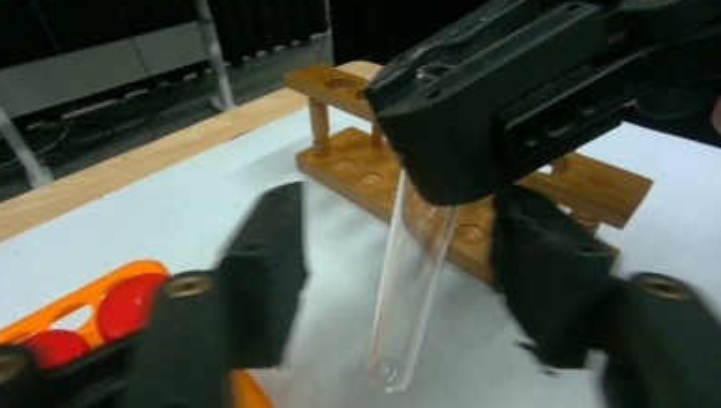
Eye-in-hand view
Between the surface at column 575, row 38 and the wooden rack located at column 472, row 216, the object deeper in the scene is the wooden rack located at column 472, row 216.
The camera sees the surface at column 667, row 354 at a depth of 5.2cm.
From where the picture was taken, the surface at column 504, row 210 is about 8.7cm away.
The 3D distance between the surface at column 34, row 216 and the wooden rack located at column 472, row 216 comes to 36.9cm.
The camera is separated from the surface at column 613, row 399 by 6.5cm.
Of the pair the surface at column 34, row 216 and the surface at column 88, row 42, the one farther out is the surface at column 88, row 42.
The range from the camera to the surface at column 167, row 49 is 156.3cm.
